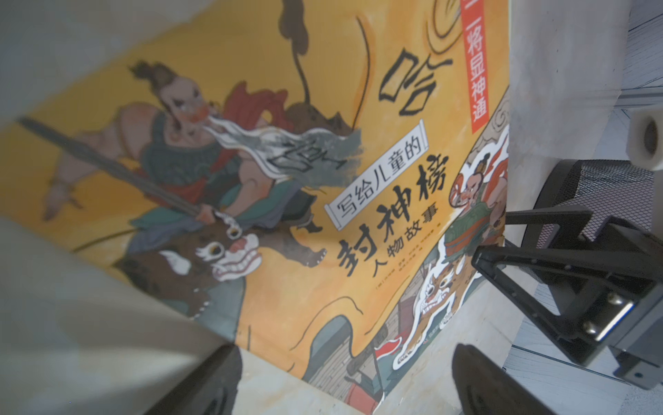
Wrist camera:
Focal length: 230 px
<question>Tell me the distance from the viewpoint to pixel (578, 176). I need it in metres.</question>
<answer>0.355</answer>
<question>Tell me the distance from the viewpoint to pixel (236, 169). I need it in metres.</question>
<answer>0.070</answer>
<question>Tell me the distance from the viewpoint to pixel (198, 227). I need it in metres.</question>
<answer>0.069</answer>
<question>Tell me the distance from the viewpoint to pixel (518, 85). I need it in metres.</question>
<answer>0.184</answer>
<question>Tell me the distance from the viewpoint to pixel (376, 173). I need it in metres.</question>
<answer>0.101</answer>
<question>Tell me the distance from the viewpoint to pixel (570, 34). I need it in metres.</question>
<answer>0.224</answer>
